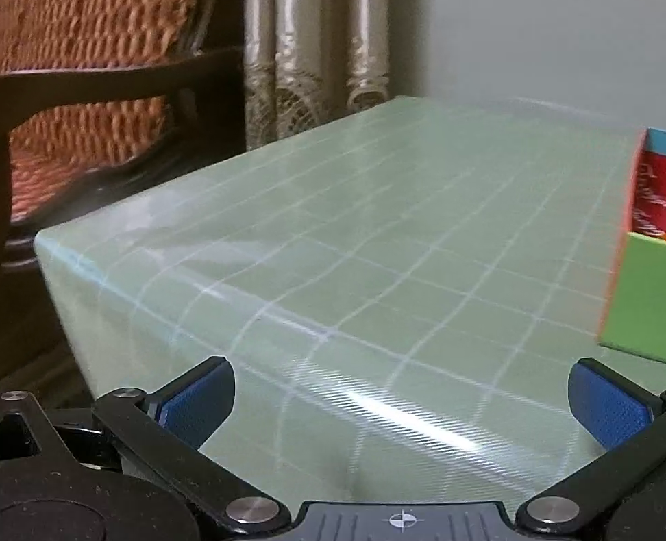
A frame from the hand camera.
I'm trying to figure out if point 203,111 or the wooden sofa seen at 62,54 is closer to the camera. Which?
point 203,111
is point 181,442 further away than 7 inches from cam
no
what depth is point 326,291 at
I need it in inches. Just the number.
10.0
